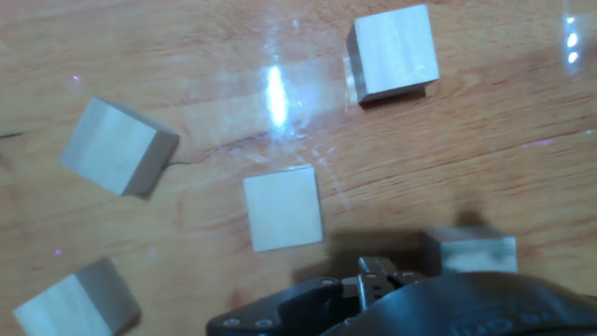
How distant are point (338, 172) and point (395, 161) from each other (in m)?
0.06

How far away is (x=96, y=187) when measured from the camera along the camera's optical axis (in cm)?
39.7

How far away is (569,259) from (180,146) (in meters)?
0.38

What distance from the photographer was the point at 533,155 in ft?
1.31

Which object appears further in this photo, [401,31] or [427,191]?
[427,191]

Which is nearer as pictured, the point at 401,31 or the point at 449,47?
the point at 401,31

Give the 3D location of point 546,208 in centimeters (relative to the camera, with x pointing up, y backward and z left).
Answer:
(-3.7, -39.9, -22.8)

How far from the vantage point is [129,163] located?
338mm

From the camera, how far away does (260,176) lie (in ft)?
1.11

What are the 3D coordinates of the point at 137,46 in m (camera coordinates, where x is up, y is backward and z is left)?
(0.115, -0.394, 0.155)

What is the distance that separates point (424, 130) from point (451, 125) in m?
0.03

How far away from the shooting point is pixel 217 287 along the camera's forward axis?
0.40m

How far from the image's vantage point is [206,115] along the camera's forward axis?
0.40m

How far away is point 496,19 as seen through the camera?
1.295 ft

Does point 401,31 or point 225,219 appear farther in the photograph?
point 225,219

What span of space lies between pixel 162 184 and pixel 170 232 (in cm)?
4.6

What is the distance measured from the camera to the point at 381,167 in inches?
15.67

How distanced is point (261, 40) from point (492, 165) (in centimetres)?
24.6

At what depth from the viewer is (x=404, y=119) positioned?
39.7cm

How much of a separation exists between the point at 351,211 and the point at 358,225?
1.5 cm

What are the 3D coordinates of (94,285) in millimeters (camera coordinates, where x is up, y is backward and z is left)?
(-97, -357, 177)
